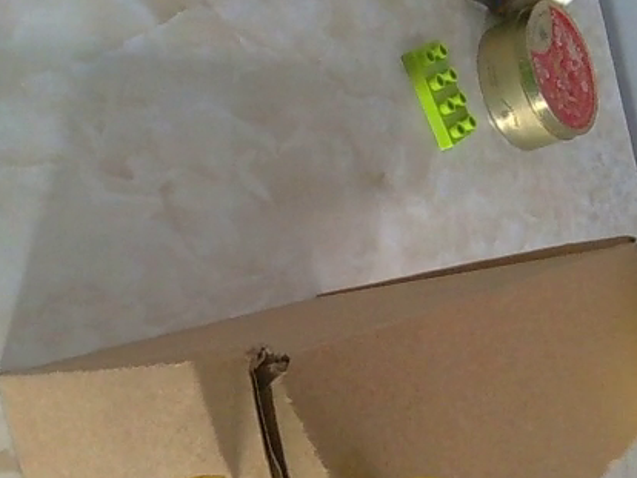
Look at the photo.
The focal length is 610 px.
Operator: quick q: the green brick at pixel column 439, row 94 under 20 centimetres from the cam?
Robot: No
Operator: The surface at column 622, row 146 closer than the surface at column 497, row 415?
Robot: No
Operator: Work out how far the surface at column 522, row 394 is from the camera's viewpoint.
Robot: Approximately 13.4 centimetres
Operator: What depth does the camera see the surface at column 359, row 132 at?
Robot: Approximately 34.3 centimetres
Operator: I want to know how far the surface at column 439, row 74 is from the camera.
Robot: Approximately 38.2 centimetres
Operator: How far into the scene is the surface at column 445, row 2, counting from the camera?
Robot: Approximately 42.7 centimetres
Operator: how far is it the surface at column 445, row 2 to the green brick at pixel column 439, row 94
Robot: Approximately 8.3 centimetres
